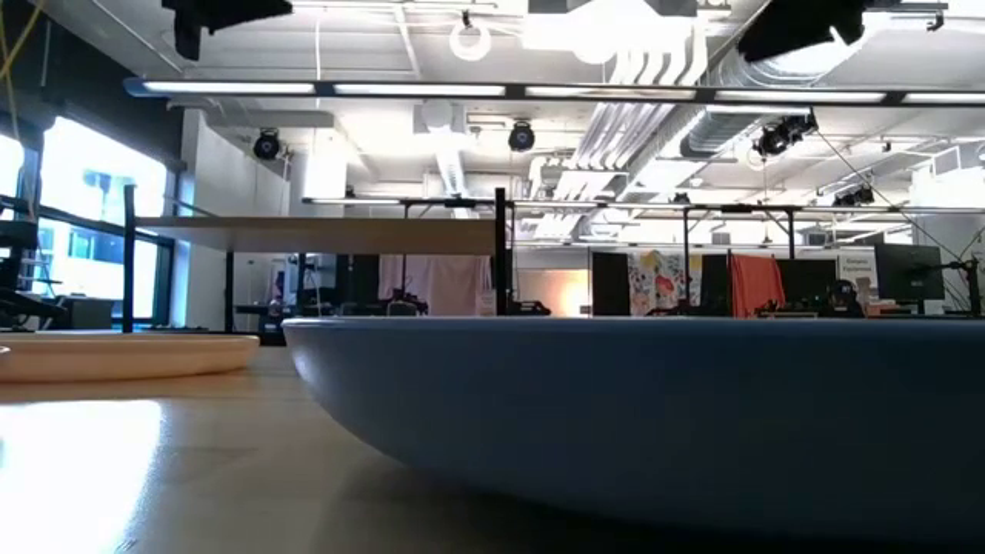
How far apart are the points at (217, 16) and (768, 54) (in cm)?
52.8
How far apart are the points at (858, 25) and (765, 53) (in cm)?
8.4
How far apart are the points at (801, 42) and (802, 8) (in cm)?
5.7
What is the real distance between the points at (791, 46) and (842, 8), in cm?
4.8
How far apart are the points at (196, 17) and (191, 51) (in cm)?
4.0
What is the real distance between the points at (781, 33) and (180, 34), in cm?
55.5
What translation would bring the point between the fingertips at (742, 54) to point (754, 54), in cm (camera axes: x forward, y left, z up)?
0.5, -1.5, 0.2
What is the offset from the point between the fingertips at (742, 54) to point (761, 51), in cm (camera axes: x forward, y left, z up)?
0.1, -1.9, 0.4
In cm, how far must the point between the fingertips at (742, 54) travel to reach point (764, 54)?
2.2
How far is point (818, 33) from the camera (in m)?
0.48
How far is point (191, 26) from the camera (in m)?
0.49
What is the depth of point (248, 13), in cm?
46.5
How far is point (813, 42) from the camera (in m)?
0.49
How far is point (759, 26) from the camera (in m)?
0.47
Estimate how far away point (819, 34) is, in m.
0.48
